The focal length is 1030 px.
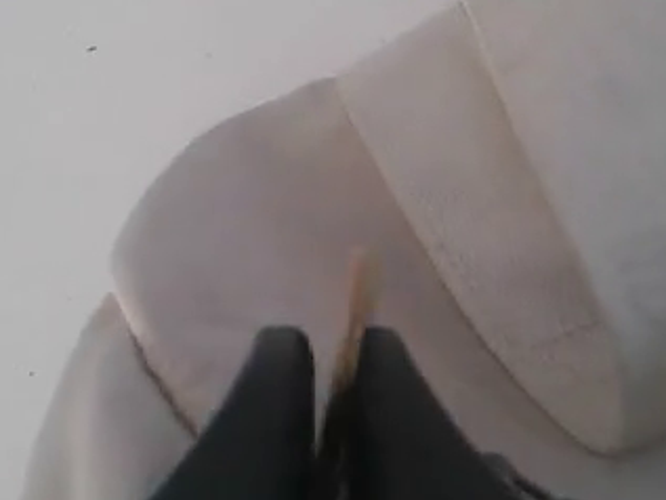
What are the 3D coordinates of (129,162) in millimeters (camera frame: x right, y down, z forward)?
(-67, -29, 338)

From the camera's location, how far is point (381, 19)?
1.047 ft

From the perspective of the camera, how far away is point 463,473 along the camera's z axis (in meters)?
0.087

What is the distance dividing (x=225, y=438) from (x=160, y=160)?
25.1 cm

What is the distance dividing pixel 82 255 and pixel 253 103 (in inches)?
2.93

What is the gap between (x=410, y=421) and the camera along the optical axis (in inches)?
3.80

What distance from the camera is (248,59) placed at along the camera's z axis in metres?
0.332

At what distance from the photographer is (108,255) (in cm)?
33.5

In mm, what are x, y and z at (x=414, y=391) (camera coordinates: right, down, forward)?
(8, 14, 103)

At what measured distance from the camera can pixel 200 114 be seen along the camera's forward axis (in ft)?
1.096

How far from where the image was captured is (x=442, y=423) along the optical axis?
0.096 metres

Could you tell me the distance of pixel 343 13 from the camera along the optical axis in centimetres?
32.4

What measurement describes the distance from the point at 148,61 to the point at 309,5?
59 mm

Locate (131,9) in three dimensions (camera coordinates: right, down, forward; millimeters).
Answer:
(-69, -82, 348)

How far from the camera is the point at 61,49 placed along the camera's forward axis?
0.351m
